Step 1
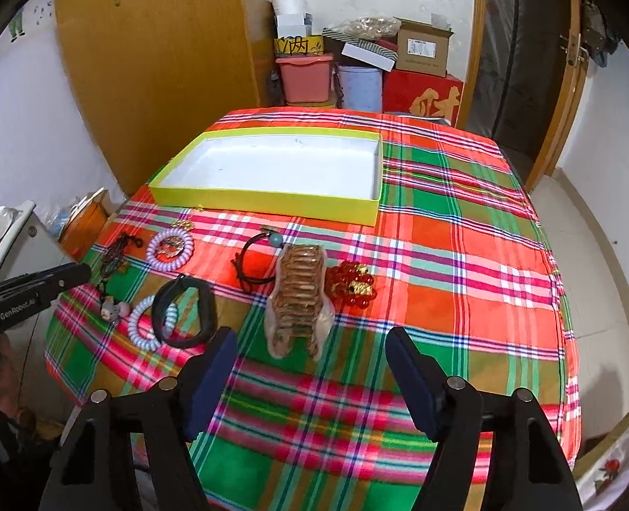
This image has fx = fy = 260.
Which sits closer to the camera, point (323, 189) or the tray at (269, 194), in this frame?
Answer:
the tray at (269, 194)
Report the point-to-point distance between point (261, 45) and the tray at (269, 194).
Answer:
~32 inches
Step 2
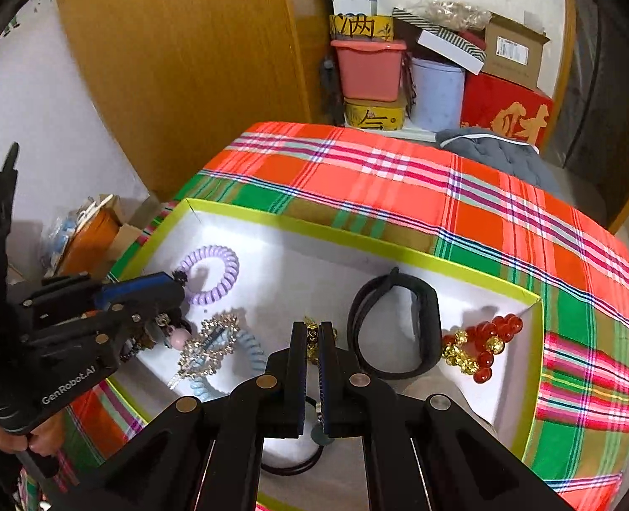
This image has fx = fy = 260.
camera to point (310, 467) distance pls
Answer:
~4 inches
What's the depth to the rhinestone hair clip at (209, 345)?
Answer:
~5 inches
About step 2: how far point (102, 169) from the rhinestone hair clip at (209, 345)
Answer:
~42 inches
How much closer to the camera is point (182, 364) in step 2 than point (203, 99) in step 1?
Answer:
22 inches
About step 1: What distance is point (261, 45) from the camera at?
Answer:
~26 inches
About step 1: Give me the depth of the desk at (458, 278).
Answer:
~8 inches
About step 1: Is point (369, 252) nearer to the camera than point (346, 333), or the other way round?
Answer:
point (346, 333)
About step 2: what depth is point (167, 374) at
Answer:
~6 inches
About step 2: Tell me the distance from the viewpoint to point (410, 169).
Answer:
~9 inches
